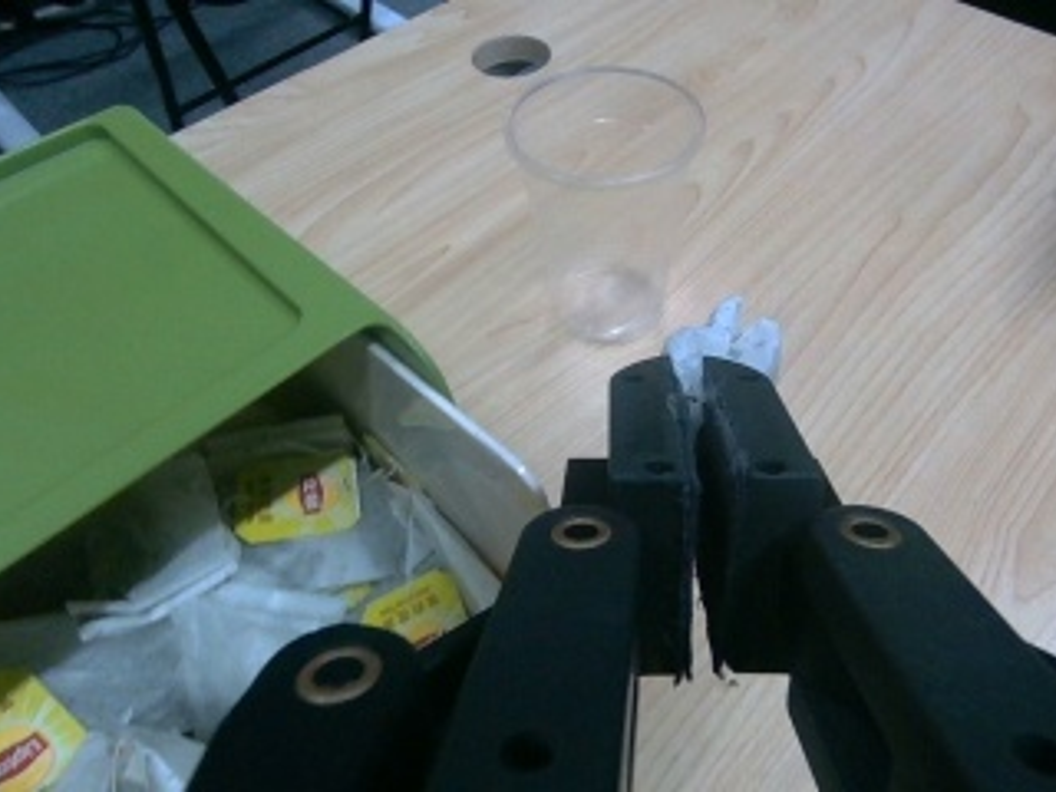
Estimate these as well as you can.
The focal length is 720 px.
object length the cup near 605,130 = 0.102 m
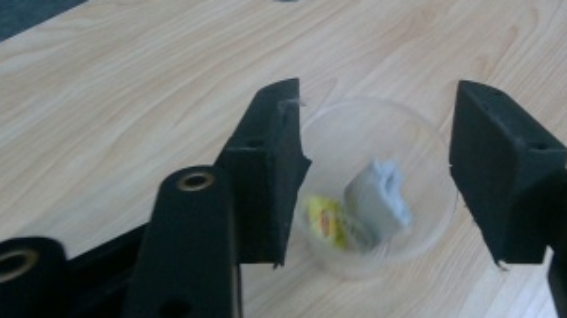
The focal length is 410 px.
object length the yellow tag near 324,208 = 0.025 m
